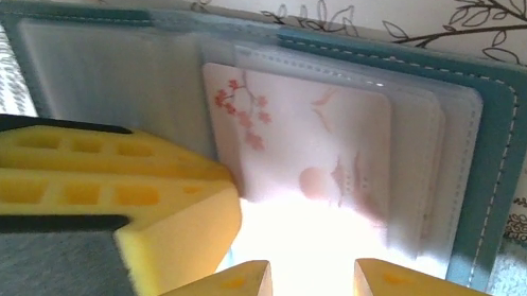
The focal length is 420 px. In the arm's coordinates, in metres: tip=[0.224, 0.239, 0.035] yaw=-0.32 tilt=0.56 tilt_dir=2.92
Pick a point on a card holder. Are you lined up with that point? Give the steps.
Card holder: pixel (99, 66)
Spot straight below the gripper: (355, 222)
Gap right in the picture ~ -0.089 m
Gap up in the picture ~ 0.030 m
Picture right, in the arm's axes = (cos(yaw), sin(yaw)) = (cos(-0.32), sin(-0.32)) = (0.949, -0.315)
Picture up, in the arm's axes = (-sin(yaw), cos(yaw)) = (0.315, 0.949)
Move = gap right * picture right + gap up * picture up = -0.089 * (0.949, -0.315) + 0.030 * (0.315, 0.949) = (-0.075, 0.057) m
Target = tip + move = (0.224, 0.239) + (-0.075, 0.057) = (0.149, 0.296) m
Length of the move = sqrt((-0.075)**2 + 0.057**2) = 0.094 m
Lined up (within 0.02 m)? 0.094 >= 0.02, so no
